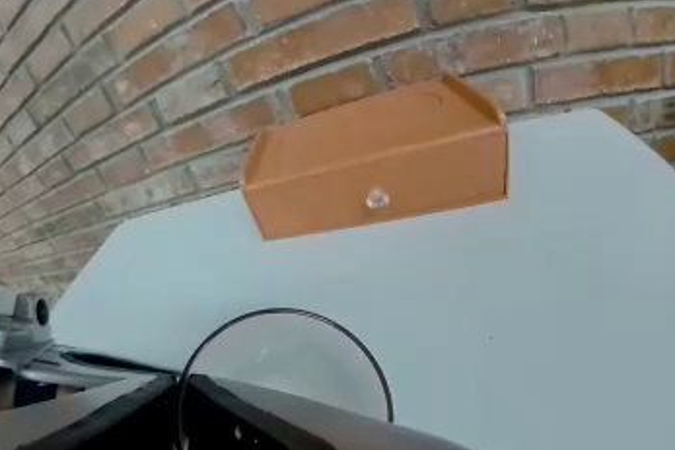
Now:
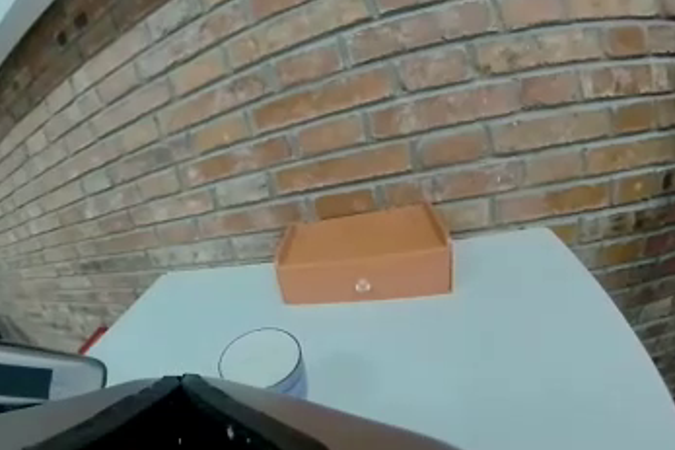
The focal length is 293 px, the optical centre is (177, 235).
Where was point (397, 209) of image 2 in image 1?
[407, 88]
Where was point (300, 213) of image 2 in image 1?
[272, 112]
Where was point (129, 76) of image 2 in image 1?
out of view
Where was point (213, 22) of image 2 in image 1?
out of view
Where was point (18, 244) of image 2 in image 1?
out of view
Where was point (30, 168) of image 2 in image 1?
out of view
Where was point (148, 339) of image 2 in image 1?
[96, 311]
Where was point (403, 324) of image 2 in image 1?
[447, 252]
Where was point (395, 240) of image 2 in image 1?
[417, 124]
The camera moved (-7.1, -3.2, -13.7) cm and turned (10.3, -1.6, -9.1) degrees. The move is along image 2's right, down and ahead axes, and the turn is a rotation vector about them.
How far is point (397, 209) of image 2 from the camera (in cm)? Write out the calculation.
Match in image 1: (407, 88)
Lens distortion: too large to triangulate
Estimated depth ≈ 41.3 cm
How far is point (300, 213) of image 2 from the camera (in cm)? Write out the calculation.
Match in image 1: (272, 112)
Lens distortion: too large to triangulate
Estimated depth ≈ 51.2 cm
